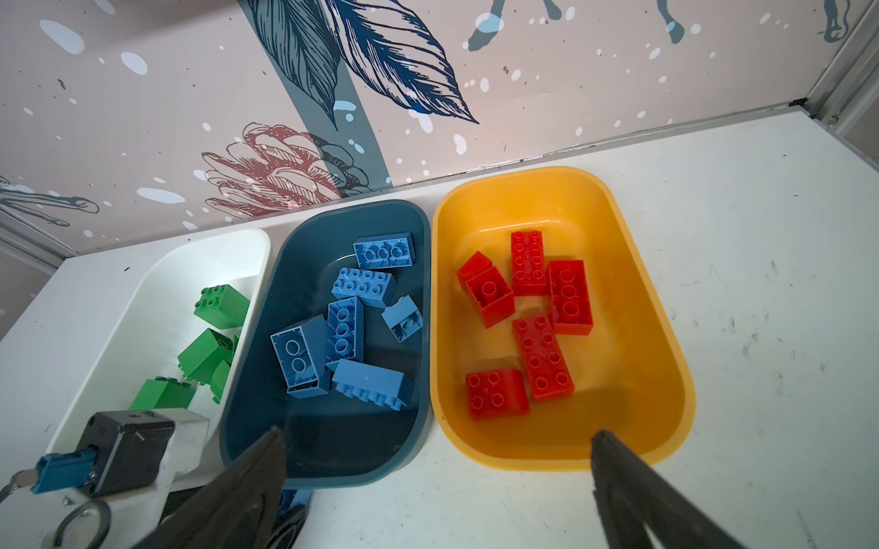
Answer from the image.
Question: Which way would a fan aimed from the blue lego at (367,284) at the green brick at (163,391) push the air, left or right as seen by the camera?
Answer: left

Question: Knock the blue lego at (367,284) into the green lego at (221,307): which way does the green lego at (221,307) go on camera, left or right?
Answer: left

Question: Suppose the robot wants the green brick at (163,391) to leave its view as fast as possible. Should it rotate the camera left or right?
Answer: right

